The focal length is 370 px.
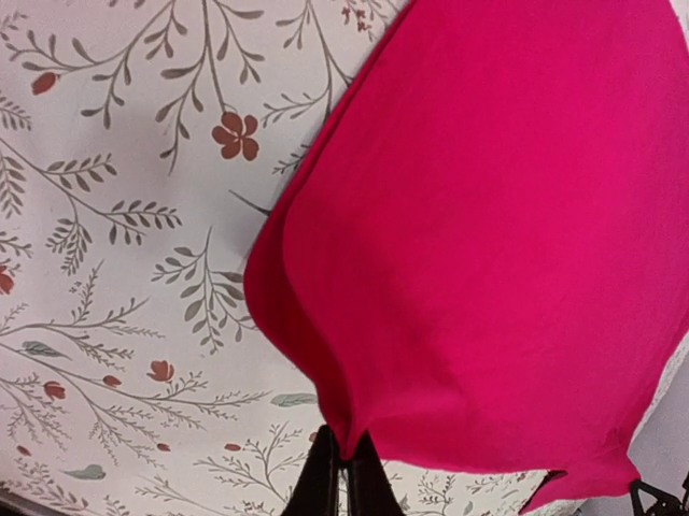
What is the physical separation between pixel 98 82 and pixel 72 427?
158 millimetres

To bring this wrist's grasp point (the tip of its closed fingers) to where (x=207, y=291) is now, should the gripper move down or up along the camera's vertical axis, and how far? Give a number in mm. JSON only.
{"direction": "up", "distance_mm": 36}

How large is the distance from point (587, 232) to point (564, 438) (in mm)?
237

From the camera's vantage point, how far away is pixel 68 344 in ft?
0.41

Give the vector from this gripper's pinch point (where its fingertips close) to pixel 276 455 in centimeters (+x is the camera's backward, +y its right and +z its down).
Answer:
(-8.6, -3.6, 6.0)

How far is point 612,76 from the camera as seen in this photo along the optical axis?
0.19 m

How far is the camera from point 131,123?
0.365ft

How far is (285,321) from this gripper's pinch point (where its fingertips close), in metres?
0.07

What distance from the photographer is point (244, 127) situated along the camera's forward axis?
127 millimetres

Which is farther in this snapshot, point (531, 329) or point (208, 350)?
point (531, 329)

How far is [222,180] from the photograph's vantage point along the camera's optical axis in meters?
0.13

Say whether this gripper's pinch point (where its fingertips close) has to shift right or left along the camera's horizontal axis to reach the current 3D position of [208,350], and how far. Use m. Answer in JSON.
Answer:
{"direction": "left", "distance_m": 0.058}

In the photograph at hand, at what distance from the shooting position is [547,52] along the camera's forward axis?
161mm

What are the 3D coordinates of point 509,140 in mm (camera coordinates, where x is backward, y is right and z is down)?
(-168, 86, -57)

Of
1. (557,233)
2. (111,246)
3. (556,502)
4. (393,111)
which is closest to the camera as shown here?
(111,246)

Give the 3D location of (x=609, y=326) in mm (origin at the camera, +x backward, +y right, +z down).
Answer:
(-269, 245, 67)

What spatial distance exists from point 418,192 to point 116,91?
0.426 ft

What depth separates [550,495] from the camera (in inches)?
14.73

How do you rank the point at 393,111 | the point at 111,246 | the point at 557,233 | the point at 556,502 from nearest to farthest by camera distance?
1. the point at 111,246
2. the point at 393,111
3. the point at 557,233
4. the point at 556,502

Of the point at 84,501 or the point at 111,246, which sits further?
the point at 84,501

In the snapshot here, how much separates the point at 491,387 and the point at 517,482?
201 millimetres

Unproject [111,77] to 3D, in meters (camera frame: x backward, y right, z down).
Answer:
(-0.103, -0.082, -0.063)

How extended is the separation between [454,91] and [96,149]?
0.15m

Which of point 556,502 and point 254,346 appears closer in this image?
point 254,346

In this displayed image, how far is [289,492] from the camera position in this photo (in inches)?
7.63

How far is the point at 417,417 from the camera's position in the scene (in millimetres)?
200

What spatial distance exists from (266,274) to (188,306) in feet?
0.12
